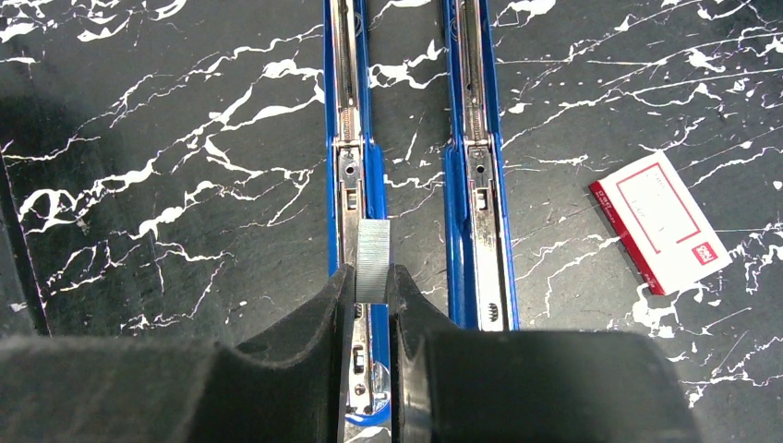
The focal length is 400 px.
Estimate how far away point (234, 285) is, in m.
0.23
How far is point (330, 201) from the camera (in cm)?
21.3
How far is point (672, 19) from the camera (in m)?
0.24
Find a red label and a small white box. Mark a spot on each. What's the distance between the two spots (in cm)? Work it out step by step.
Red label: pixel (703, 251), depth ≈ 20.4 cm
Small white box: pixel (678, 253), depth ≈ 20.5 cm
Gap in the image plane ≈ 1.2 cm
Depth gap = 20.5 − 20.4 = 0.1 cm
Straight-line distance = √(gap in the image plane² + depth gap²) = √(1.2² + 0.1²) = 1.2 cm
